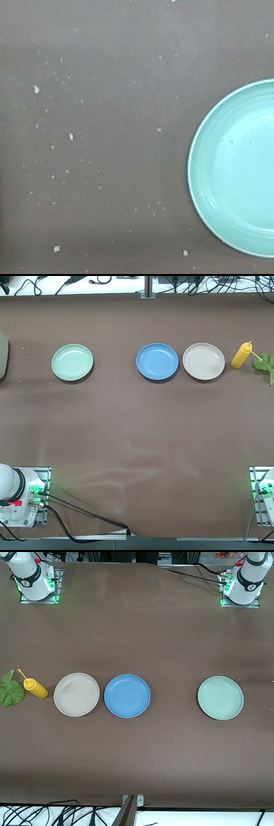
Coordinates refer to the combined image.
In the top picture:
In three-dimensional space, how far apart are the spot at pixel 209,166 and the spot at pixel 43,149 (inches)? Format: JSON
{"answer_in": 7.5}
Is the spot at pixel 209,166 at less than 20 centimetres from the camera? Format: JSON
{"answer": false}
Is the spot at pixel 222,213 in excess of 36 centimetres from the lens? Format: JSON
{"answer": true}
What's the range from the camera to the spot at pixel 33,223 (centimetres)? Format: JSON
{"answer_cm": 61.2}
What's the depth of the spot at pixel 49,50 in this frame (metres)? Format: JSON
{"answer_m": 0.601}
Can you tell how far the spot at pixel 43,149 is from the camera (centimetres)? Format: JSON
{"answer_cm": 60.7}
